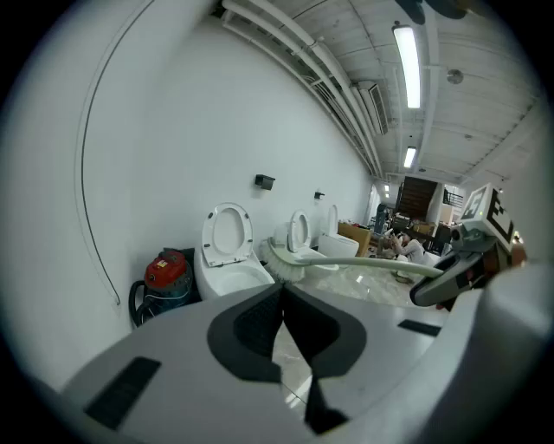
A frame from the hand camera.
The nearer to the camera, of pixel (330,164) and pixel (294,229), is pixel (294,229).
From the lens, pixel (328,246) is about 2.1 m away.
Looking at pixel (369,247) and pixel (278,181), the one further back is pixel (369,247).
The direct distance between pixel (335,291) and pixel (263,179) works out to 1.5 m.
